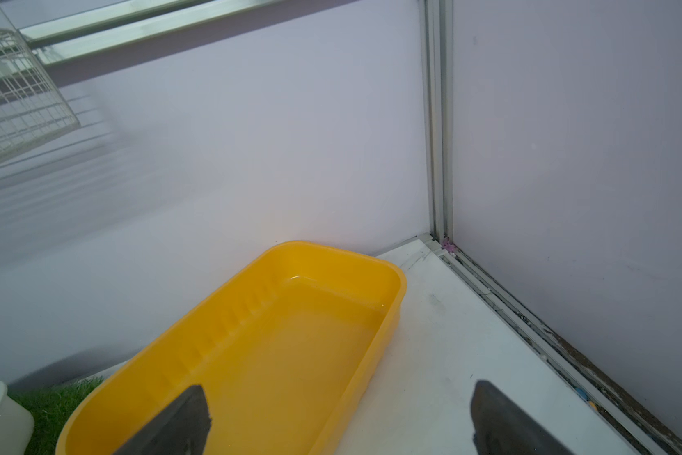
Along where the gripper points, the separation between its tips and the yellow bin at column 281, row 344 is 23.2cm.
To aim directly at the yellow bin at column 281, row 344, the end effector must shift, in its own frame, down.
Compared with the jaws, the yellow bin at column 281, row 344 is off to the left.
